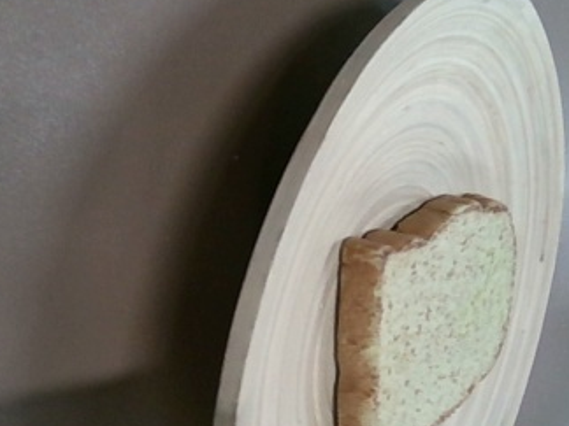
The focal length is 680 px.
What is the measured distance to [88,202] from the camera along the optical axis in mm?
185

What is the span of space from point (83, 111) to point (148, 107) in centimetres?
2.3

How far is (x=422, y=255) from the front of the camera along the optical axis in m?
0.289

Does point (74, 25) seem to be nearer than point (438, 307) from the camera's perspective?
Yes

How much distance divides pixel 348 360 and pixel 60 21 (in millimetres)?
171

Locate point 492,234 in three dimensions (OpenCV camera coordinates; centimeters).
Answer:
(10.3, 1.1, 34.5)

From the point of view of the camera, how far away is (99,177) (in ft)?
0.613

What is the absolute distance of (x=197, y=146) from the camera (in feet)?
0.714

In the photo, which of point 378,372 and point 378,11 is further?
point 378,11

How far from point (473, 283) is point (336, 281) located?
0.101m

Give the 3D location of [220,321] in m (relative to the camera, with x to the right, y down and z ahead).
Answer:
(-0.023, 0.039, 0.242)

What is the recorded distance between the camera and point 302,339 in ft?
0.825

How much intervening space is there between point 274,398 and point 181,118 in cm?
10.0

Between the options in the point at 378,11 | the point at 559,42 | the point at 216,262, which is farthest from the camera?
the point at 559,42

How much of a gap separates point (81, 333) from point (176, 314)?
0.126ft

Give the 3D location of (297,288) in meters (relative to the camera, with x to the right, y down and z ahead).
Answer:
(0.004, 0.026, 0.235)

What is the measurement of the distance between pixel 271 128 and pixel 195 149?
4.1 centimetres

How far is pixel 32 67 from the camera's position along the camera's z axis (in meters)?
0.165

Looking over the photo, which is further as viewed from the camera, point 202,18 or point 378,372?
point 378,372

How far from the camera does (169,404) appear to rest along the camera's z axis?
8.85 inches

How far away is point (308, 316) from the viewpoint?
253 mm

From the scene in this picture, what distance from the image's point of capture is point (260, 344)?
188 mm

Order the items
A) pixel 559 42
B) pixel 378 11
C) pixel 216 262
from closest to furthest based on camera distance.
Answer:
pixel 216 262
pixel 378 11
pixel 559 42
